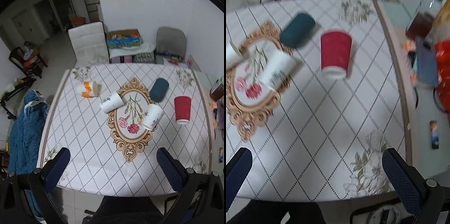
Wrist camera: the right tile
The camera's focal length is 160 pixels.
(1) Please check if the red ribbed cup at (335, 56)'s width goes beyond 1.3 inches.
Solution: Yes.
